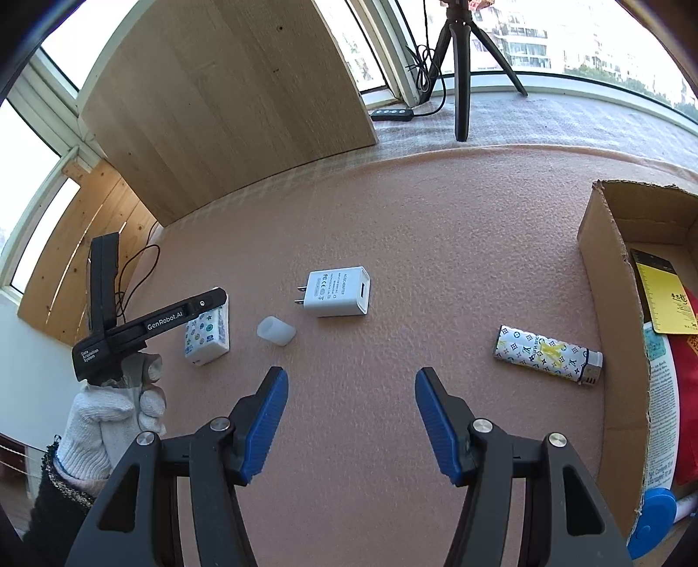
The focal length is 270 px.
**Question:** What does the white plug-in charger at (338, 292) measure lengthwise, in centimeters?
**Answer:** 5.2 cm

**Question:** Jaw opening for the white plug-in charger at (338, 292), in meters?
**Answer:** 0.037 m

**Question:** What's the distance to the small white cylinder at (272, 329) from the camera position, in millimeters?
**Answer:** 213 mm

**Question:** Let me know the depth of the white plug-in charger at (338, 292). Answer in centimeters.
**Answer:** 20.5 cm

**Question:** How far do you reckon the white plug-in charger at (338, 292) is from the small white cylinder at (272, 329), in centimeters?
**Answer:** 6.2 cm

